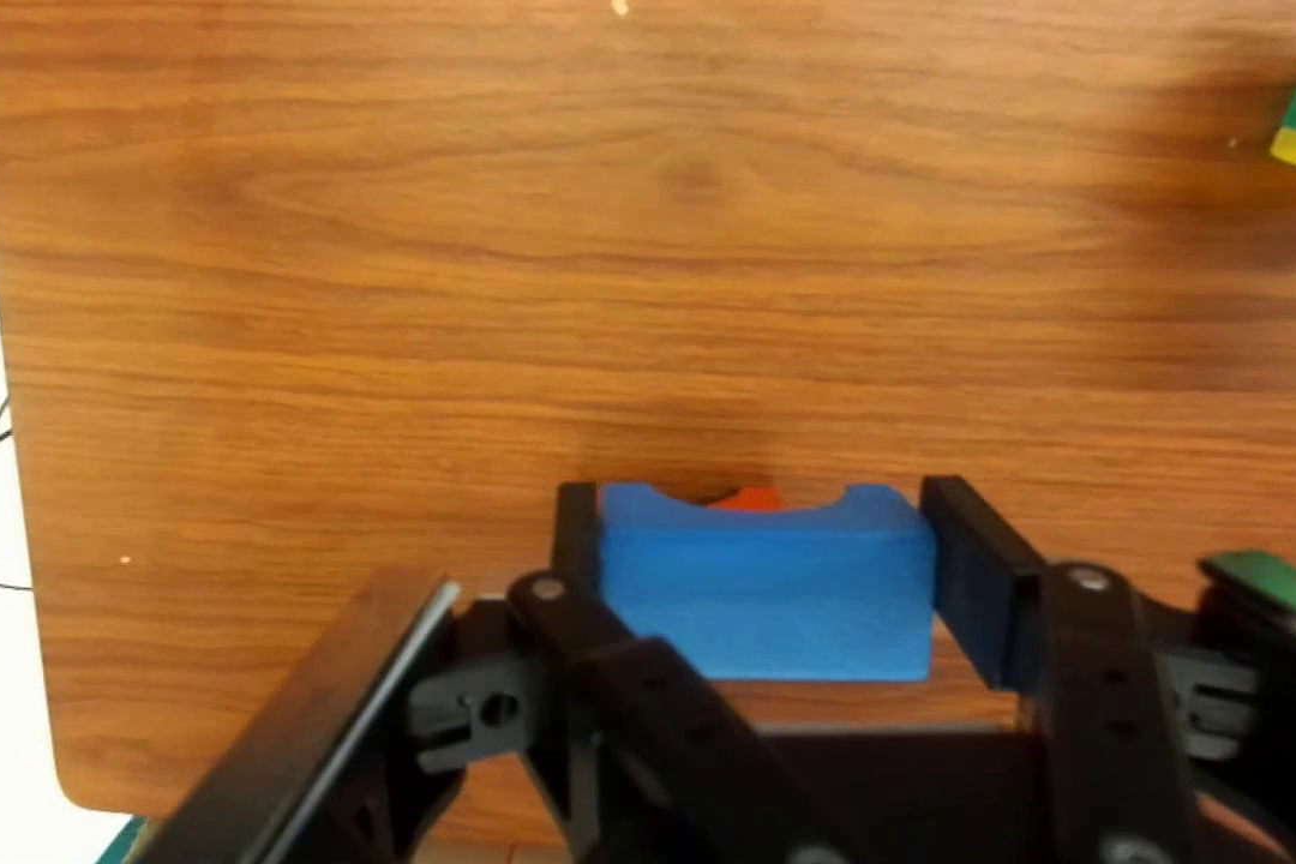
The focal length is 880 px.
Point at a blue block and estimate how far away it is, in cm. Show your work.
Position in the image: (787, 595)
Edges: (766, 680), (768, 514)
Apparent size = sqrt((768 - 766)^2 + (680 - 514)^2) = 166 px
True size: about 3.0 cm
Depth = focal length * true size / apparent size = 880 * 3.0 / 166 = 15.9 cm
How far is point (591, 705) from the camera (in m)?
0.096
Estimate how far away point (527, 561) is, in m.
0.283
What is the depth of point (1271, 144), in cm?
24.0
